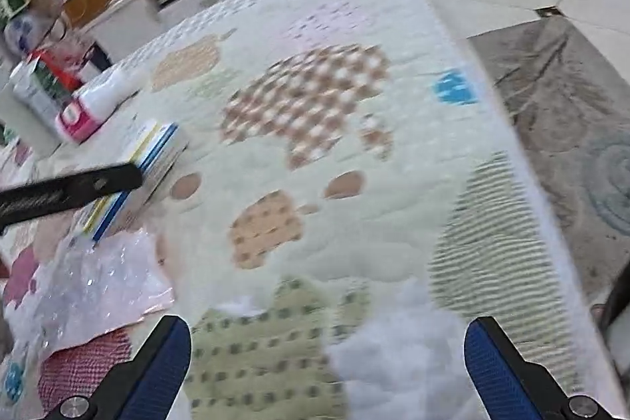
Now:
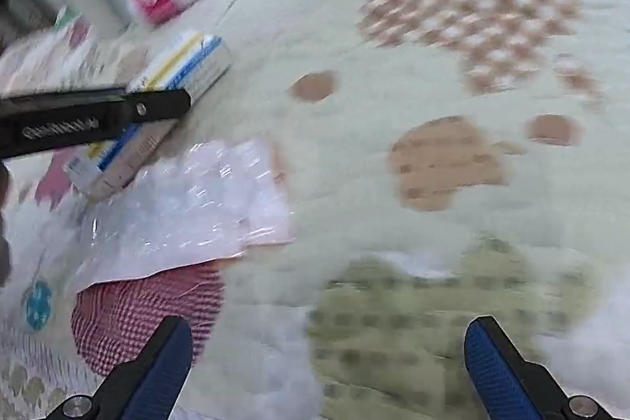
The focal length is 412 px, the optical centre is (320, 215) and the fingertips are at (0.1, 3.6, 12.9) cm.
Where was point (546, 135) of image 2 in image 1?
[341, 190]
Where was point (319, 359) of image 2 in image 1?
[189, 382]
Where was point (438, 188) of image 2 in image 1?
[260, 250]
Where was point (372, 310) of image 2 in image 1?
[216, 343]
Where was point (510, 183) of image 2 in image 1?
[309, 235]
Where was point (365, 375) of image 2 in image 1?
[214, 389]
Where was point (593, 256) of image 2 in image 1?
[371, 279]
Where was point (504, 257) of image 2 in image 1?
[302, 292]
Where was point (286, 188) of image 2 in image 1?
[165, 268]
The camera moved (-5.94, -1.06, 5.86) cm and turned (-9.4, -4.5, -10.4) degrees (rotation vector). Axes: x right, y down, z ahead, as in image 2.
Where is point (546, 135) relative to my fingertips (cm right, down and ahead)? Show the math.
Same point in image 1: (341, 190)
Lens distortion: too large to triangulate
Estimated depth: about 14.7 cm
Right of the camera: about 9.2 cm
Down from the camera: about -3.3 cm
From the fingertips = (right, down, depth) - fingertips = (9.2, -3.3, 14.7) - (0.1, 3.6, 12.9) = (9.1, -6.9, 1.8) cm
Is that point where the fingertips would close? no
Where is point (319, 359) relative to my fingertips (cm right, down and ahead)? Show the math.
Same point in image 1: (189, 382)
Lens distortion: too large to triangulate
Estimated depth: about 13.3 cm
Right of the camera: about 0.0 cm
Down from the camera: about 4.9 cm
From the fingertips = (right, down, depth) - fingertips = (0.0, 4.9, 13.3) - (0.1, 3.6, 12.9) = (-0.1, 1.3, 0.4) cm
Is that point where the fingertips would close? maybe
